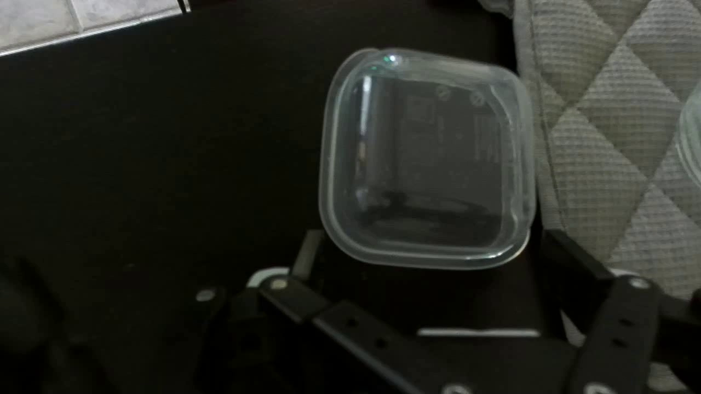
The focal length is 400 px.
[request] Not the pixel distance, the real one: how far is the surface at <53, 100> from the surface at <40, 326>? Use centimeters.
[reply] approx. 8.3 cm
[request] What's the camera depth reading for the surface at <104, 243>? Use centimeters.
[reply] approx. 14.7 cm
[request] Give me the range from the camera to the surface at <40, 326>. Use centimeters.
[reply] approx. 13.8 cm
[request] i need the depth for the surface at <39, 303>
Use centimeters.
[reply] approx. 13.9 cm
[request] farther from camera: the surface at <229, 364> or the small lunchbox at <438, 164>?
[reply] the small lunchbox at <438, 164>
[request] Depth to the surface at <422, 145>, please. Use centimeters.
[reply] approx. 16.8 cm
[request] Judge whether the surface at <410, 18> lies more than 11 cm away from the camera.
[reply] yes
